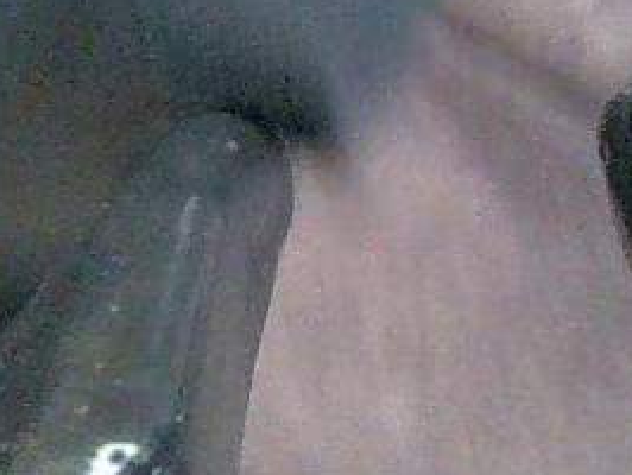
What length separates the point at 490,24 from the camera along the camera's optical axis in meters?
0.92

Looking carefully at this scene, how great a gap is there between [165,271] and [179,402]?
11 millimetres

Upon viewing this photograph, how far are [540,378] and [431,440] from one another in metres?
0.08

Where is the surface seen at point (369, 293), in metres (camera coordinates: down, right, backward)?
(0.034, 0.034, -0.595)

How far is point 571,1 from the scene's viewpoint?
0.91 metres

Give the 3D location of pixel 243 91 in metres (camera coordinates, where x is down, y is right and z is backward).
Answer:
(-0.015, -0.007, -0.097)

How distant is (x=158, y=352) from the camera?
6.3 centimetres

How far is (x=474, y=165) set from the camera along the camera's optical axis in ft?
2.34

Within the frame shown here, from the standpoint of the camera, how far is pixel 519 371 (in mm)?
605

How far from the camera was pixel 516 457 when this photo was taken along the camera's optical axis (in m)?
0.59

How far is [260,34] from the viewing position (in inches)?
3.82

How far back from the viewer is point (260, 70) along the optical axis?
0.10m

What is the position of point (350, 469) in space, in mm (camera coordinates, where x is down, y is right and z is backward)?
(141, 22, -590)

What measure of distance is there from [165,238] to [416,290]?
0.54 m

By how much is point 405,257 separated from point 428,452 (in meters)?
0.12

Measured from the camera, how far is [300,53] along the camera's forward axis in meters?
0.10
